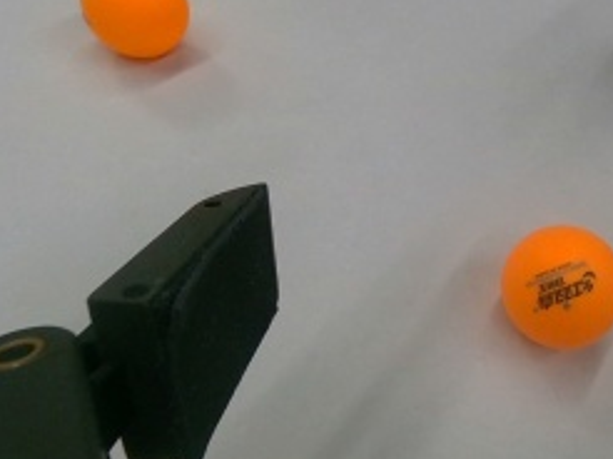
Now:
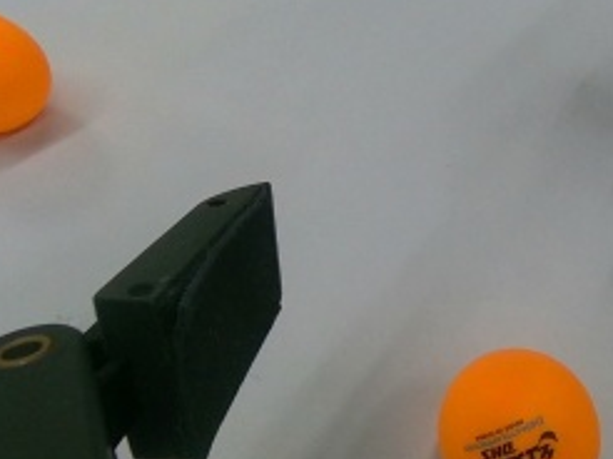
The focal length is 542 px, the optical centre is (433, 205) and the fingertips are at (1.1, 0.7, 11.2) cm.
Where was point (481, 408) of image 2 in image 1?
[537, 260]
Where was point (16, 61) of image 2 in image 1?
out of view
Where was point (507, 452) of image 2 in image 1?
[558, 284]
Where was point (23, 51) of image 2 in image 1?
out of view
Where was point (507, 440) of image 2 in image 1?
[558, 276]
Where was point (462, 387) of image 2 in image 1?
[519, 251]
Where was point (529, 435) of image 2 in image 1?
[575, 273]
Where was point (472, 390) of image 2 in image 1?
[531, 247]
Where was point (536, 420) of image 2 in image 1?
[581, 263]
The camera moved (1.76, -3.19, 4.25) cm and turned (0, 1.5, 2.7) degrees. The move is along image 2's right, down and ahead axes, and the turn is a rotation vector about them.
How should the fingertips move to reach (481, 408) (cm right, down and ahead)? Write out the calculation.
Match in image 1: (537, 260)
Lens distortion: small
With the camera's turn undone = (537, 260) rotated by (0, -1.5, -2.7) degrees = (525, 255)
Disparity in y = 255 − 408 = -153 px
Pixels from centre = 255 − 205 = 50 px
Depth = (focal length × move down − pixels from centre × move ahead) / disparity = (542 × (-3.19) − 50 × 4.25) / (-153) = (-1728.98 − 212.5) / (-153) = -1941.48 / (-153) = 12.7 cm
Right of the camera = (x − centre x) × depth / focal length = (481 − 433) × 12.7 / 542 = 1.1 cm
Down from the camera = (y − centre y) × depth / focal length = (408 − 205) × 12.7 / 542 = 4.8 cm
From the fingertips = (right, down, depth) − fingertips = (1.1, 4.8, 12.7) − (1.1, 0.7, 11.2) = (0.0, 4.1, 1.5) cm
Between the fingers? no
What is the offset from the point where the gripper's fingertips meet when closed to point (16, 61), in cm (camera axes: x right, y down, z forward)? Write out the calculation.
Match in image 1: out of view, so can't triangulate
Depth ≈ 17.4 cm
Right of the camera ≈ -13.6 cm
Down from the camera ≈ -4.7 cm
From the fingertips = (right, down, depth) − fingertips = (-13.6, -4.7, 17.4) − (1.1, 0.7, 11.2) = (-14.7, -5.4, 6.2) cm
Between the fingers? no
